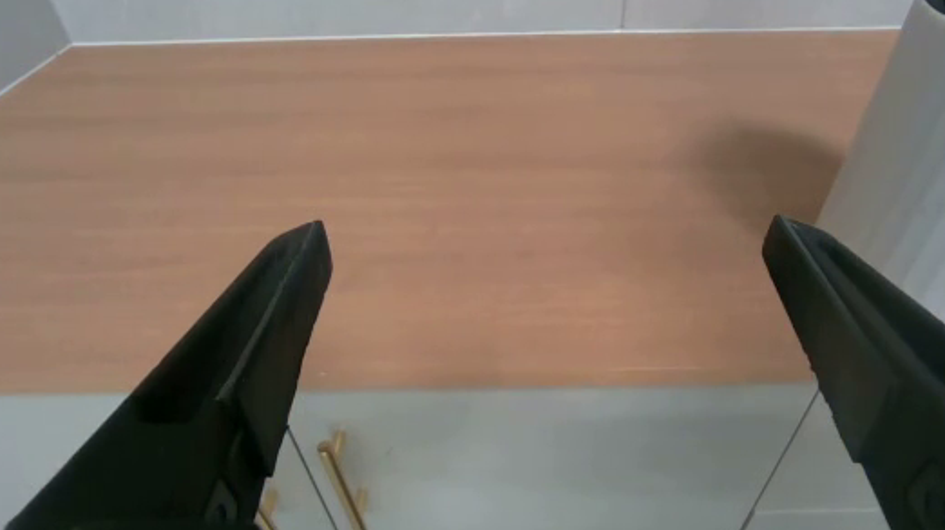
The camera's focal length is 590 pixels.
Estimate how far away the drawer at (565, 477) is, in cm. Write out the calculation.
Actual size ≈ 36.3 cm
Edge pixels: (315, 482), (767, 473)
Size in pixels = sqrt((767 - 315)^2 + (482 - 473)^2) = 452 px
Distance from the camera = focal length * actual size / size in pixels = 590 * 36.3 / 452 = 47.4 cm
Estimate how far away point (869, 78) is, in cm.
69.1
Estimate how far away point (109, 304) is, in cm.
40.3
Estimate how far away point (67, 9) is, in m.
0.745
